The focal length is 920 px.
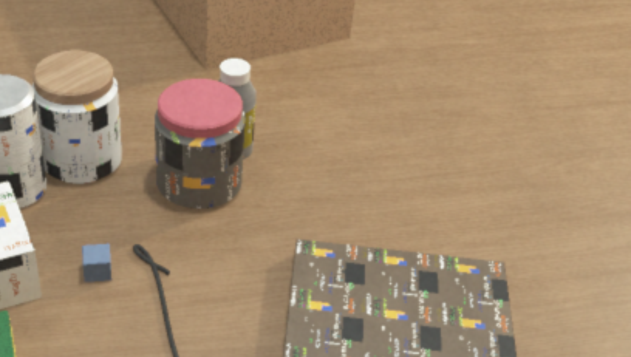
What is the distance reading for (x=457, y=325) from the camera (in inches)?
31.67

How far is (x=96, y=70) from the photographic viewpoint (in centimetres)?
88.9

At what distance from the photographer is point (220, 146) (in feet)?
2.846

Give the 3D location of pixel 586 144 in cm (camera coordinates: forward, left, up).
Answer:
(106.0, -30.5, 3.8)

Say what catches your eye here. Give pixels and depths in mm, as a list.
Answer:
- cube (96,263): 815 mm
- can (5,136): 831 mm

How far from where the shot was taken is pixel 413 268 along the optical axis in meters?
0.853

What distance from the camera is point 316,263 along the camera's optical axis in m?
0.845

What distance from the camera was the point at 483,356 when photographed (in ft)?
2.562

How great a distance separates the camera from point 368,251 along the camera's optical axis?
86.4 centimetres

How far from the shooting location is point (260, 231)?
90.3 centimetres
